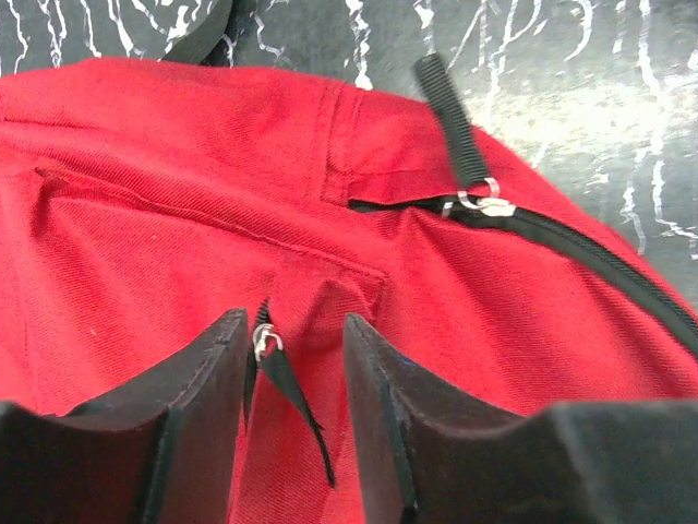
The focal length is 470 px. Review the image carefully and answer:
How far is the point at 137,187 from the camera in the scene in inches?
7.66

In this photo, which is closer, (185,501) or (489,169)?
(185,501)

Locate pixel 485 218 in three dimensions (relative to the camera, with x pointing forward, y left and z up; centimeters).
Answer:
(17.4, -4.8, 1.5)

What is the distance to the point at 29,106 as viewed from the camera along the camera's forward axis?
0.202 metres

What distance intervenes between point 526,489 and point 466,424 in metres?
0.028

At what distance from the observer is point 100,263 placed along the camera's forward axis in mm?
190

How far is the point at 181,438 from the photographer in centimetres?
6.7

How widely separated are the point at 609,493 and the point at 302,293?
140mm

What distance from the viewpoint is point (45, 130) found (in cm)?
19.9

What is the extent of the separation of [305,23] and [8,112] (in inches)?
6.36

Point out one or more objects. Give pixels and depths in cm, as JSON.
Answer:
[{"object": "student bag", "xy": [152, 218], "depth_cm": 18.9}]

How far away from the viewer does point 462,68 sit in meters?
0.256

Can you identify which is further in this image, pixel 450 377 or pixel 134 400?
pixel 450 377

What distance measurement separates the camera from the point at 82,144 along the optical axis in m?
0.196

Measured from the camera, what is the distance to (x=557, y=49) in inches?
9.75

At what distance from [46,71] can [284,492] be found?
0.214 metres

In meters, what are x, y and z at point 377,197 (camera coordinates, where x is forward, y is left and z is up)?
(0.190, -0.011, 0.026)

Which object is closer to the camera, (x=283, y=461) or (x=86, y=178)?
(x=283, y=461)
